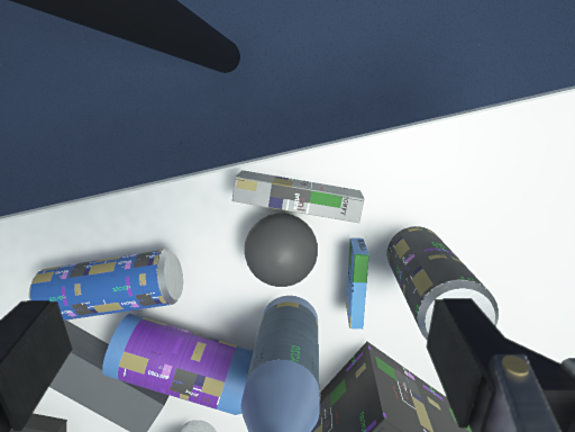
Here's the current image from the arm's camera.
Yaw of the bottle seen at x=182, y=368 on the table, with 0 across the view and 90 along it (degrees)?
17
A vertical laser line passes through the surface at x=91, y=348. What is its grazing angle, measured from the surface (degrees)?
0
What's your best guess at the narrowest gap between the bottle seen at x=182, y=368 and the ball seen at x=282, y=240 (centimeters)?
8.3
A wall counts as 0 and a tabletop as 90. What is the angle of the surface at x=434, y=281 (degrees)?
1
